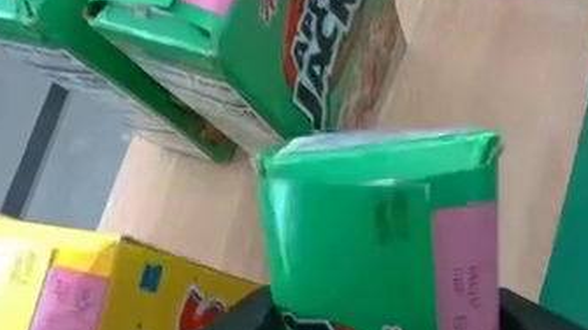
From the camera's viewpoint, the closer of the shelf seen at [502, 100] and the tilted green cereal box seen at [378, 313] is the tilted green cereal box.
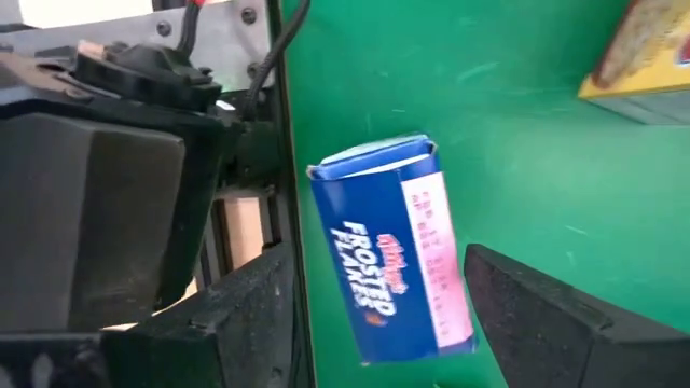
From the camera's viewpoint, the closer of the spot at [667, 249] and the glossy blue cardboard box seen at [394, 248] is the glossy blue cardboard box seen at [394, 248].
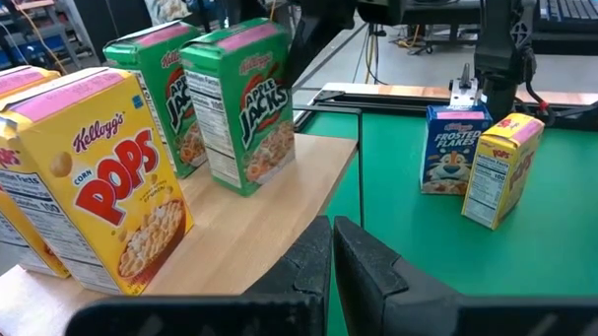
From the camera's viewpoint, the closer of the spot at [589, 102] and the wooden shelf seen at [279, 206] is the wooden shelf seen at [279, 206].
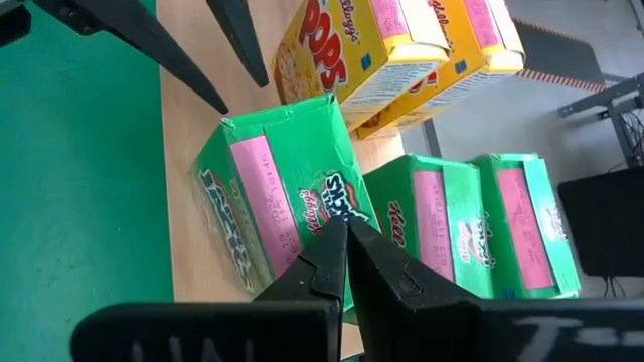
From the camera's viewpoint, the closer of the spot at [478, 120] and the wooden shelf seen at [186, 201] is the wooden shelf seen at [186, 201].
